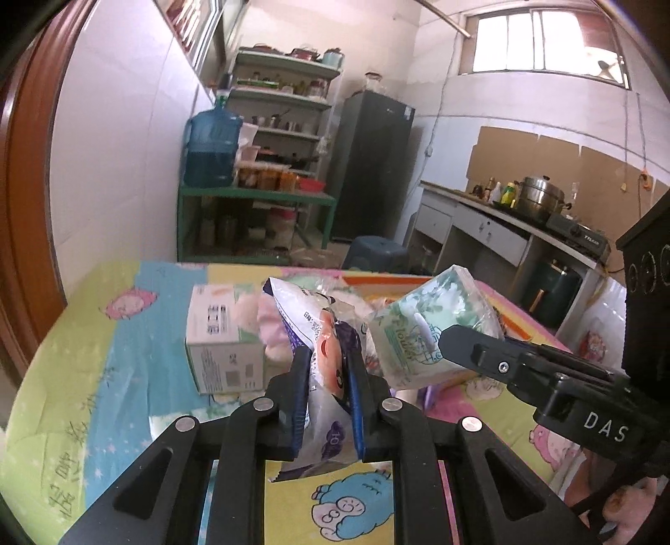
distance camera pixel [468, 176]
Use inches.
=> 67.6 in.
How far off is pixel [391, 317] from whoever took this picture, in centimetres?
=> Its depth is about 15.5 cm.
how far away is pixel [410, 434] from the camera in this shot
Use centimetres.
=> The depth is 6.5 cm.
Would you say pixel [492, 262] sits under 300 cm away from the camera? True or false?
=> True
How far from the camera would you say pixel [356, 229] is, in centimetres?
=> 250.4 cm from the camera.
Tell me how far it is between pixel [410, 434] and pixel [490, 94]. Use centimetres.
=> Around 243.7 cm, point to point.
